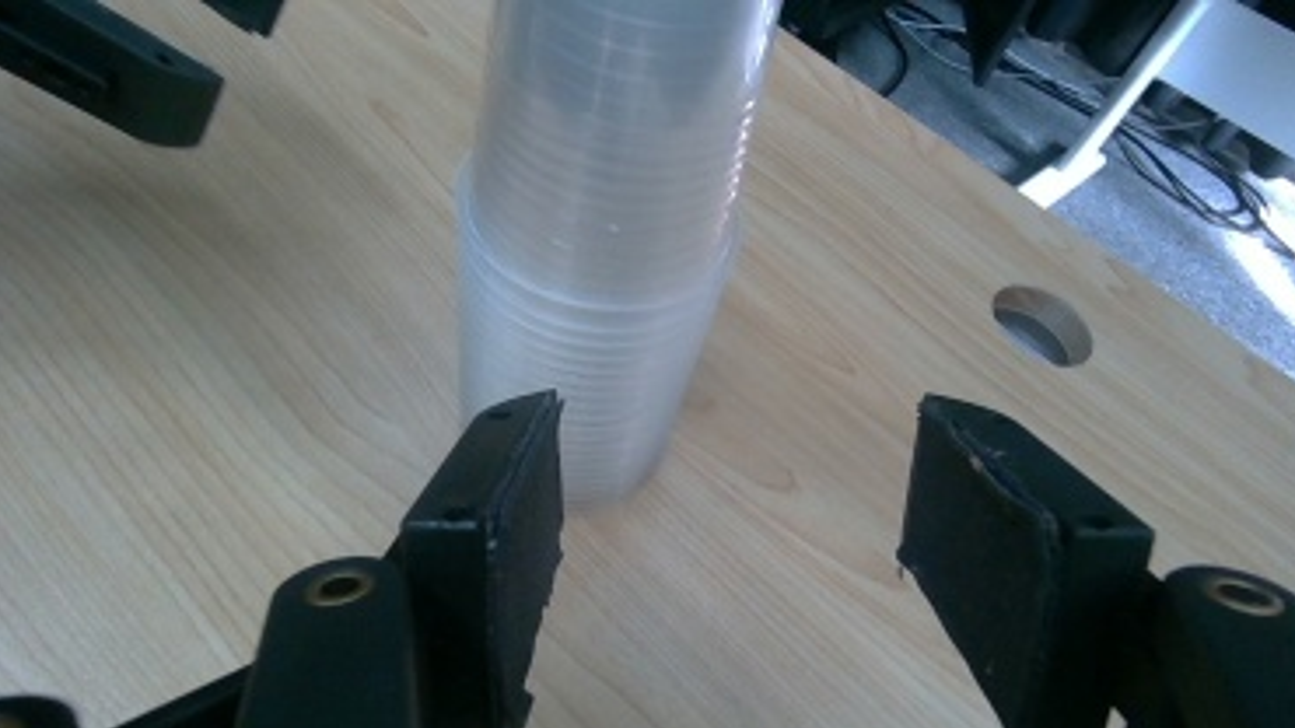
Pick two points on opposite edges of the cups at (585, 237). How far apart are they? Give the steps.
Real span: about 6.5 cm
Edge pixels: (459, 215), (724, 262)
Span in the image = sqrt((724 - 459)^2 + (262 - 215)^2) = 269 px
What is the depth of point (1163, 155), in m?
1.671
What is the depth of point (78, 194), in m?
0.284
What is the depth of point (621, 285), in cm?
17.0
